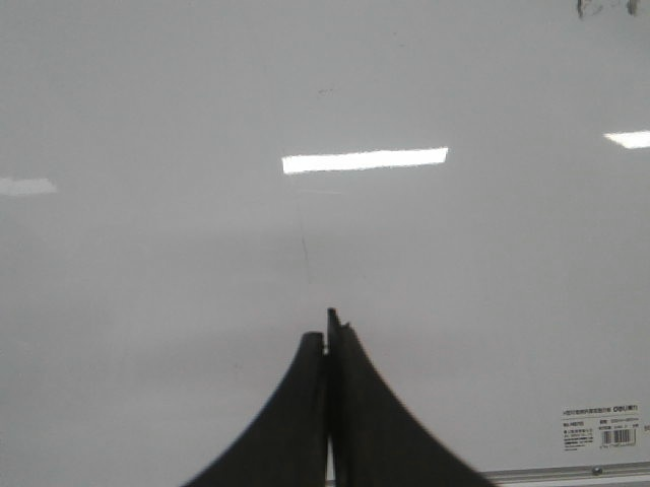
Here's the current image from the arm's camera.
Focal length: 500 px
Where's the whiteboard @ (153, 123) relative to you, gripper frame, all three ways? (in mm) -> I'd say 108 millimetres to the left, 25 millimetres up and 215 millimetres forward.
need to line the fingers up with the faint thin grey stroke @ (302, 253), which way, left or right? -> Left!
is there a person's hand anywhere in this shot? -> No, there's no hand in view.
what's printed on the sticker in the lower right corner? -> It has small dark text and a barcode on a white background.
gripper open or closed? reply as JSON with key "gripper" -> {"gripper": "closed"}
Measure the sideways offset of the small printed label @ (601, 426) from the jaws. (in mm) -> 177 millimetres to the right to line up with the small printed label @ (601, 426).
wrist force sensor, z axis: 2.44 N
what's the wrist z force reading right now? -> 2.44 N
